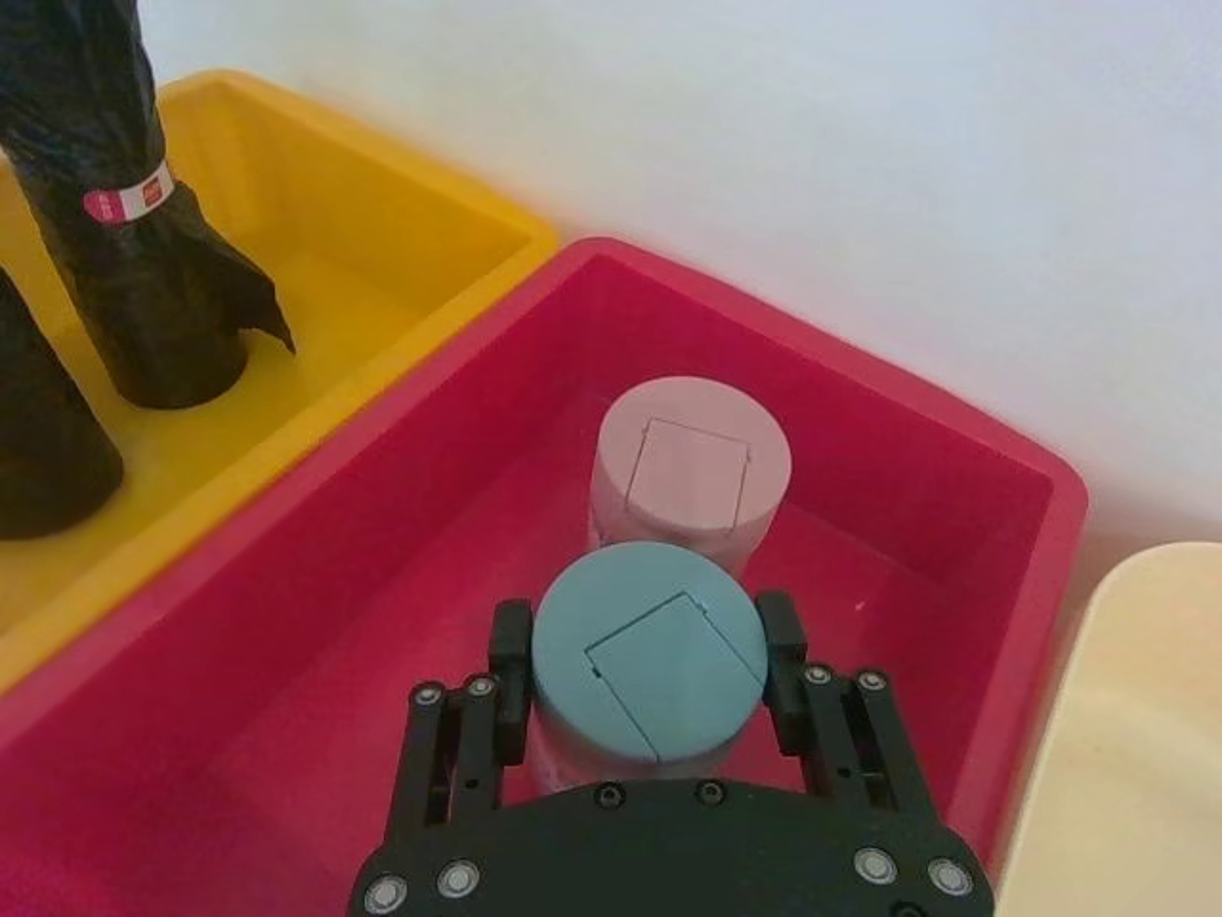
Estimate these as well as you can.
**How wide is the blue-lidded jar at (652, 640), for grasping purposes? No need to be exact.**
Probably around 0.05 meters.

**Can you tell how far the blue-lidded jar at (652, 640) is from the camera? No need to be exact.**
Close to 0.16 meters.

**Length of the straight line joining the blue-lidded jar at (652, 640) and the pink-lidded jar at (688, 470)? No need to be exact.**
The distance is about 0.04 meters.

**How far away from the viewer does the pink-lidded jar at (688, 470) sit? No need to be exact.**
0.18 meters, roughly.

